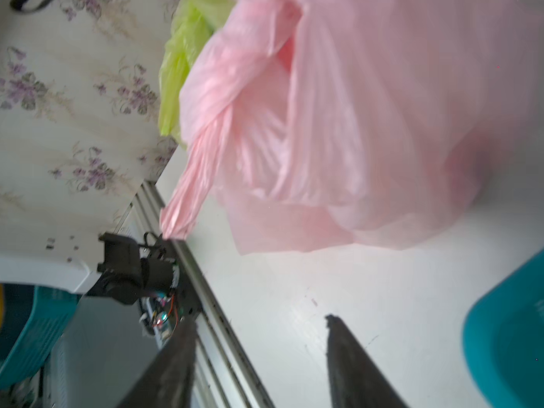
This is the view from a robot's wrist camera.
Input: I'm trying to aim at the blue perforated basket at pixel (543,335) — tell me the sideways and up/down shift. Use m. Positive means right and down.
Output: [+0.190, +0.074]
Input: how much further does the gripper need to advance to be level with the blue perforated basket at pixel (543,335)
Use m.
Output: 0.051
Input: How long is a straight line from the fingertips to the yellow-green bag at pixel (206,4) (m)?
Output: 0.333
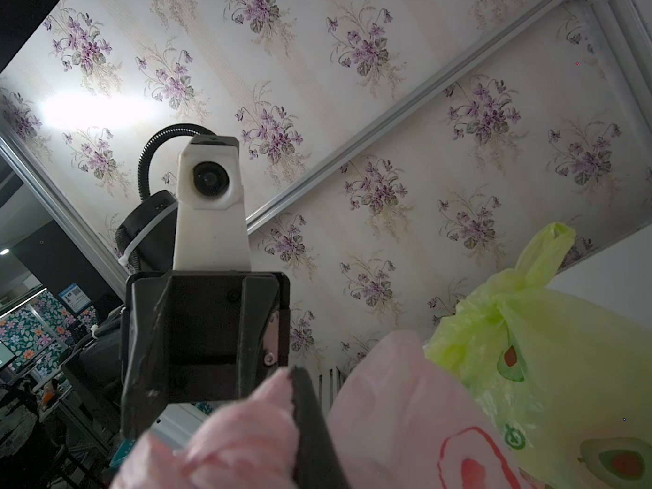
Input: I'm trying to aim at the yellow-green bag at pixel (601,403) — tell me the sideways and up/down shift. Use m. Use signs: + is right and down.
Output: [+0.262, +0.166]
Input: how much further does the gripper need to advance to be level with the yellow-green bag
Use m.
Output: 0.105
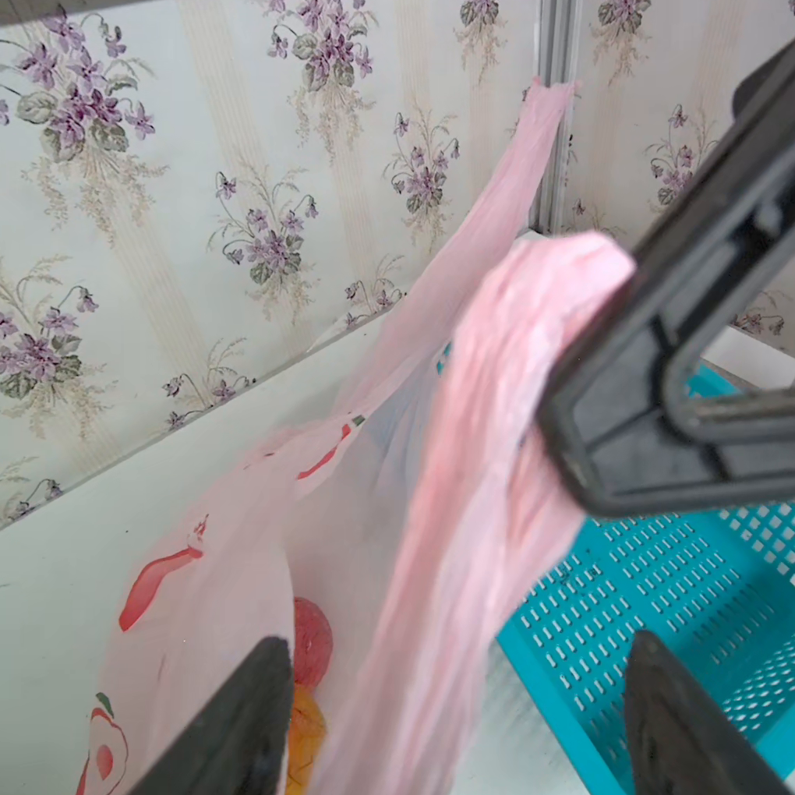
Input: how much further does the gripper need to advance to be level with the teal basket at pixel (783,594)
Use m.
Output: 0.221
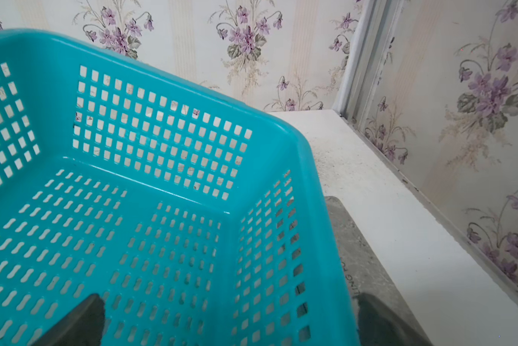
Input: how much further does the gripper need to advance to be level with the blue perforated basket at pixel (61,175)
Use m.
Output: 0.158
